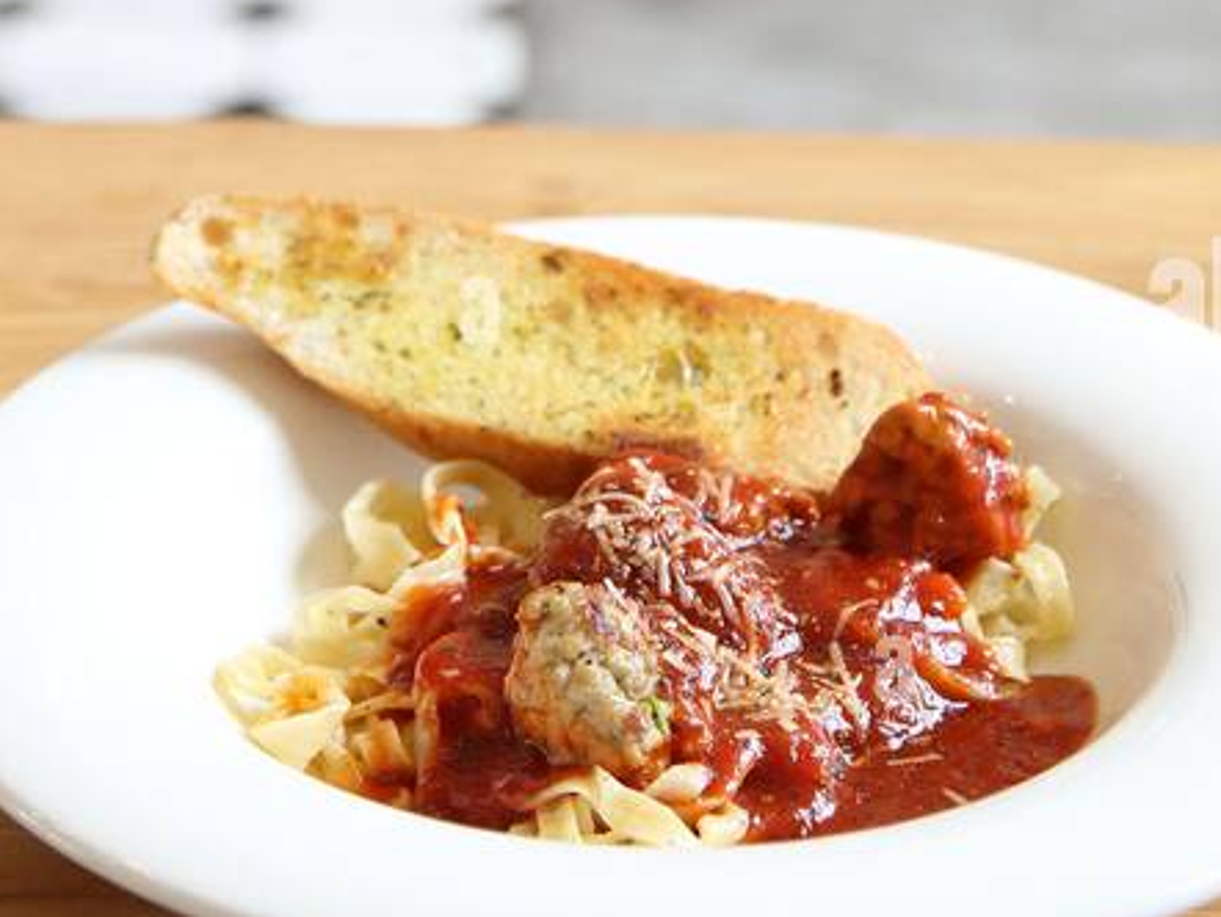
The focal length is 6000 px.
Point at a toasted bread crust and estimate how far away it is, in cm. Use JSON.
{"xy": [537, 341], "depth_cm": 111.0}
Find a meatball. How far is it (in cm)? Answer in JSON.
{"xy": [667, 548], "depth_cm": 102.4}
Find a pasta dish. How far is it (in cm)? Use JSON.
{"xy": [686, 647], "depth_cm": 100.5}
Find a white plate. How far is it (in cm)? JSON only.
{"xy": [1095, 849], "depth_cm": 93.6}
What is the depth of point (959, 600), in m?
1.039
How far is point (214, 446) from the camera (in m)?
1.084
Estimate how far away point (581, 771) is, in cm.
99.0
